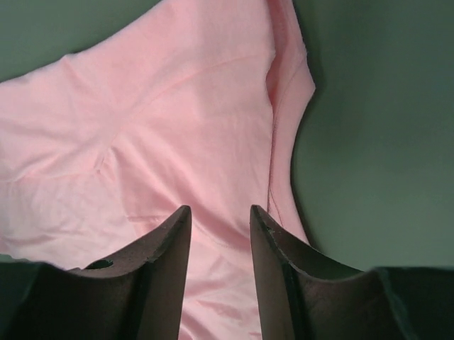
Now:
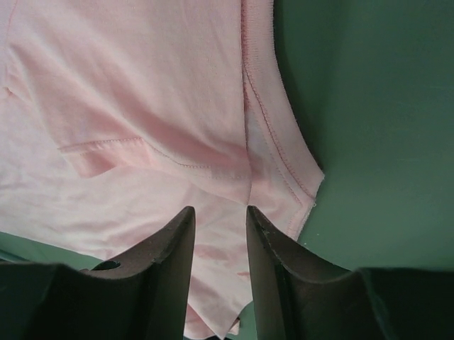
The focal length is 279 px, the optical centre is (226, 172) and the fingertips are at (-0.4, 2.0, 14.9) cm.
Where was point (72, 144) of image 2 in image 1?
[138, 216]
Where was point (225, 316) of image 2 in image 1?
out of view
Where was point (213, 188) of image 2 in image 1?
[238, 262]
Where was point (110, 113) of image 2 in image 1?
[170, 199]
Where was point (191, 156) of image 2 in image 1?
[225, 238]
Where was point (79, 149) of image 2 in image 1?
[142, 220]
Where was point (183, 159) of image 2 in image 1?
[219, 239]
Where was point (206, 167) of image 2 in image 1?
[235, 247]
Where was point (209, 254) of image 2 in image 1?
[226, 313]
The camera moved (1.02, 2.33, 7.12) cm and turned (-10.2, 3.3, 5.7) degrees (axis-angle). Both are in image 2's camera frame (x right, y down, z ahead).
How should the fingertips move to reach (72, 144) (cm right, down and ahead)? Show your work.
Same point in image 1: (138, 216)
Lens distortion: small
Without the rotation = (138, 216) rotated by (10.2, -3.3, -5.7) degrees = (124, 176)
Parallax in x = 124 − 72 = 52 px
Pixels from centre = 124 − 226 = -102 px
Depth = (focal length × move right − pixels from centre × move ahead) / parallax = (279 × 1.02 − (-102) × 7.12) / 52 = (284.58 − (-726.24)) / 52 = 1010.82 / 52 = 19.4 cm
Right of the camera = (x − centre x) × depth / focal length = (72 − 226) × 19.4 / 279 = -10.7 cm
Down from the camera = (y − centre y) × depth / focal length = (144 − 172) × 19.4 / 279 = -1.9 cm
Offset = (right, down, depth) − fingertips = (-10.7, -1.9, 19.4) − (-0.4, 2.0, 14.9) = (-10.3, -3.9, 4.5) cm
Between the fingers? no
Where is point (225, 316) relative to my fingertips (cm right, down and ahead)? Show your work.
Same point in image 1: out of view, so can't triangulate
Depth by eye ≈ 30.0 cm
Right of the camera = (x − centre x) × depth / focal length = (225 − 226) × 30.0 / 279 = -0.1 cm
Down from the camera = (y − centre y) × depth / focal length = (316 − 172) × 30.0 / 279 = 15.5 cm
Offset = (right, down, depth) − fingertips = (-0.1, 15.5, 30.0) − (-0.4, 2.0, 14.9) = (0.3, 13.5, 15.1) cm
Between the fingers? no
